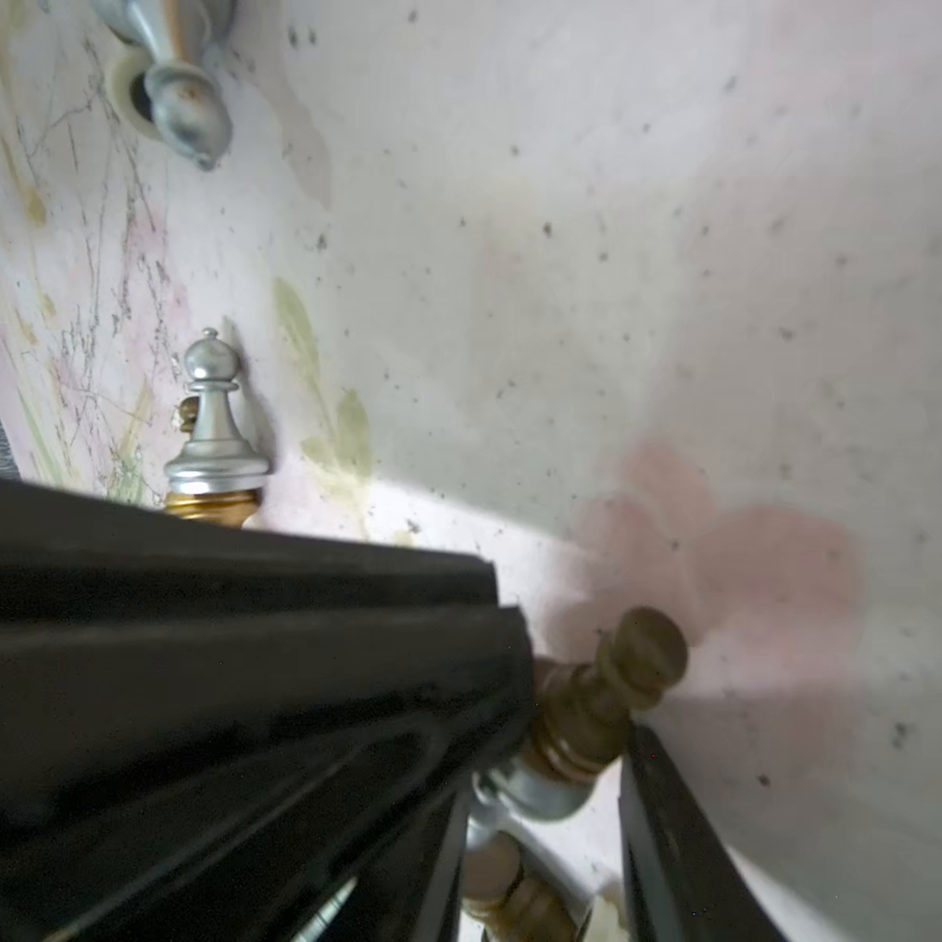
### Gripper shoves the silver pawn at [211, 407] sideways, camera view: which way does it go, right or left?
left

### Of right or left, which half of the picture lacks the silver pawn at [211, 407]?
right

### Would the horizontal pixel coordinate of the centre be smaller than that of the silver bishop at [175, 89]?
no

### With y pointing up, when moving the mouse from the silver bishop at [175, 89] to the silver pawn at [211, 407], is the vertical offset negative or positive?
negative

